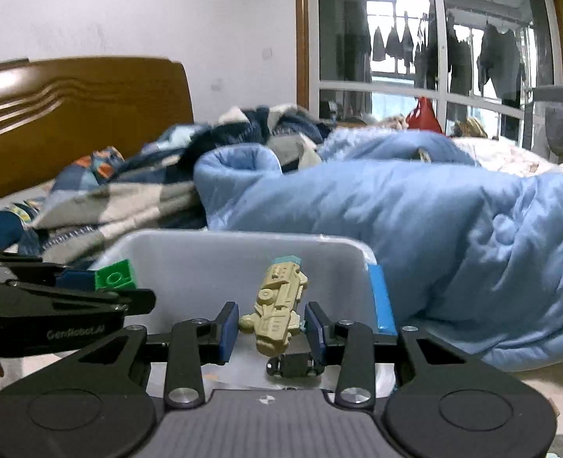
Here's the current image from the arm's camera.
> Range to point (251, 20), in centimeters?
It's about 195.4 centimeters away.
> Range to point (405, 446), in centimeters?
It's about 3.8 centimeters away.
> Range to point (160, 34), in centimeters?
It's about 141.7 centimeters away.
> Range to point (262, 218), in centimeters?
It's about 35.3 centimeters away.
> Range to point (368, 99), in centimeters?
It's about 230.3 centimeters away.
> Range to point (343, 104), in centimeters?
It's about 236.8 centimeters away.
